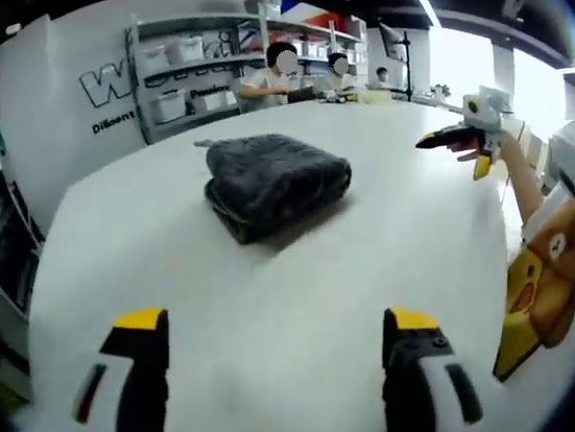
* **pixel (x=273, y=112) depth from viewpoint (mm):** 1083
* **pixel (x=228, y=334) depth from viewpoint (mm):** 173
* **pixel (x=172, y=211) depth from viewpoint (mm):** 352
* **pixel (x=378, y=375) depth from viewpoint (mm):** 130
* **pixel (x=353, y=143) depth from viewpoint (mm):** 566
* **pixel (x=154, y=290) depth from viewpoint (mm):** 215
* **pixel (x=182, y=141) camera range (mm):** 794
